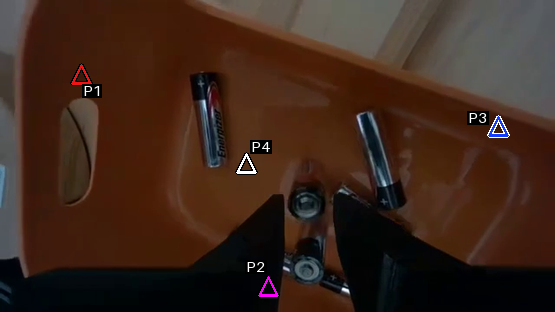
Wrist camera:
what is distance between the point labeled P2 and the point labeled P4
3.9 inches
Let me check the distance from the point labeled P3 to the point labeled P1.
6.2 inches
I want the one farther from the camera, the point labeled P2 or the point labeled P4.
The point labeled P4
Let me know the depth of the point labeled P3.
4.4 inches
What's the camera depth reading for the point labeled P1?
3.9 inches
